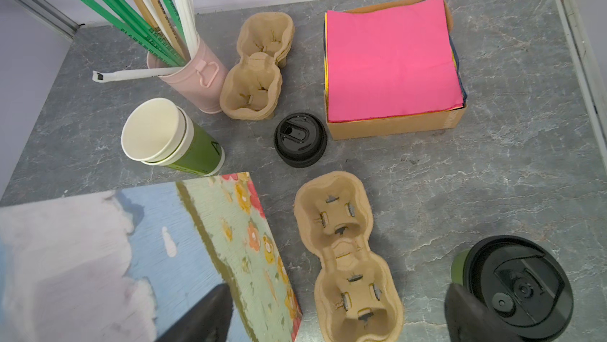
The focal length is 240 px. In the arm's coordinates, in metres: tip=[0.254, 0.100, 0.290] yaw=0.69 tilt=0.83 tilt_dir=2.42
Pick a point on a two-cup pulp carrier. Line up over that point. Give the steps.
Two-cup pulp carrier: at (347, 262)
Where the gripper would land: (367, 267)
Gap right in the image ≈ -0.025 m
Gap up in the image ≈ 0.006 m
Image right, in the arm's axes = (cos(yaw), sin(yaw)) = (cos(0.69), sin(0.69)) = (0.771, 0.637)
Image up, in the arm's axes = (-sin(yaw), cos(yaw)) = (-0.637, 0.771)
Move = gap right * image right + gap up * image up = -0.025 * (0.771, 0.637) + 0.006 * (-0.637, 0.771) = (-0.023, -0.011) m
Target = tip + move = (0.254, 0.100) + (-0.023, -0.011) = (0.231, 0.089) m
Distance to move = sqrt((-0.023)^2 + (-0.011)^2) = 0.025 m
Lined up already (within 0.02 m)? 0.025 >= 0.02, so no
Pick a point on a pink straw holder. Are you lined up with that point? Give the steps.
Pink straw holder: at (190, 75)
Where the gripper would land: (367, 267)
Gap right in the image ≈ -0.265 m
Gap up in the image ≈ 0.270 m
Image right, in the arm's axes = (cos(yaw), sin(yaw)) = (cos(0.69), sin(0.69)) = (0.771, 0.637)
Image up, in the arm's axes = (-sin(yaw), cos(yaw)) = (-0.637, 0.771)
Move = gap right * image right + gap up * image up = -0.265 * (0.771, 0.637) + 0.270 * (-0.637, 0.771) = (-0.376, 0.039) m
Target = tip + move = (0.254, 0.100) + (-0.376, 0.039) = (-0.122, 0.139) m
Distance to move = sqrt((-0.376)^2 + 0.039^2) = 0.378 m
Lined up (within 0.02 m)? 0.378 >= 0.02, so no
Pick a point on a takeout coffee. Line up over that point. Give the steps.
Takeout coffee: at (511, 288)
Where the gripper would land: (367, 267)
Gap right in the image ≈ 0.134 m
Gap up in the image ≈ -0.013 m
Image right, in the arm's axes = (cos(yaw), sin(yaw)) = (cos(0.69), sin(0.69)) = (0.771, 0.637)
Image up, in the arm's axes = (-sin(yaw), cos(yaw)) = (-0.637, 0.771)
Move = gap right * image right + gap up * image up = 0.134 * (0.771, 0.637) + (-0.013) * (-0.637, 0.771) = (0.112, 0.075) m
Target = tip + move = (0.254, 0.100) + (0.112, 0.075) = (0.366, 0.175) m
Distance to move = sqrt(0.112^2 + 0.075^2) = 0.135 m
Lined up already (within 0.02 m)? 0.135 >= 0.02, so no
